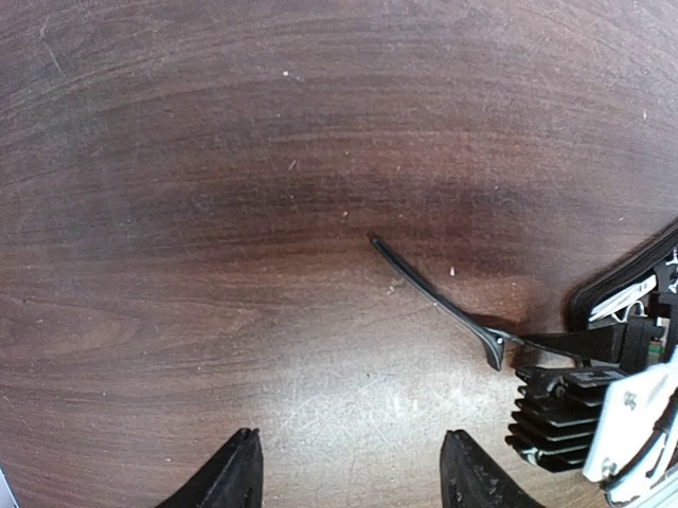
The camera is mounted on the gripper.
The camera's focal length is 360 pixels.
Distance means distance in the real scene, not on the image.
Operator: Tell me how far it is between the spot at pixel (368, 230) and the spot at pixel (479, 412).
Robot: 14cm
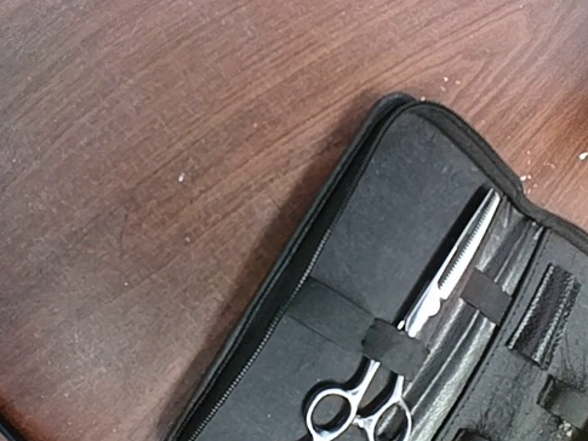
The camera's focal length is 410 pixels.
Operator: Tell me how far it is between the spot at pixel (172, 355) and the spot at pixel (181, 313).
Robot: 2cm
